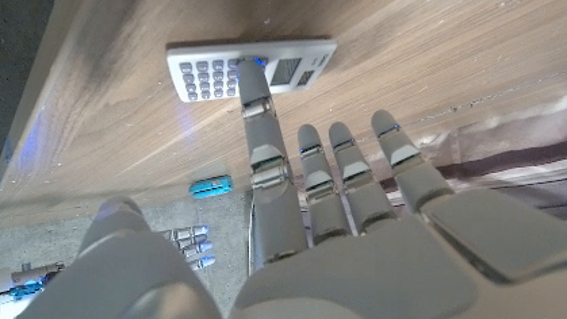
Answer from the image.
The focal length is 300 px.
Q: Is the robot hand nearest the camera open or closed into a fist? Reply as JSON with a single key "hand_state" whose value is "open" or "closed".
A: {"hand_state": "open"}
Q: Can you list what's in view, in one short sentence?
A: There is a large grey robot hand, a white calculator, a wooden surface, a small teal object, part of another robot hand and some striped fabric.
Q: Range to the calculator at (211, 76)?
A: 16.8cm
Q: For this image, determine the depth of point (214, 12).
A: 13.0cm
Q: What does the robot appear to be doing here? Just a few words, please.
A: Pressing a calculator button
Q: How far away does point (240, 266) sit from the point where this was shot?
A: 119.9cm
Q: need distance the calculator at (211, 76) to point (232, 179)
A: 51.9cm
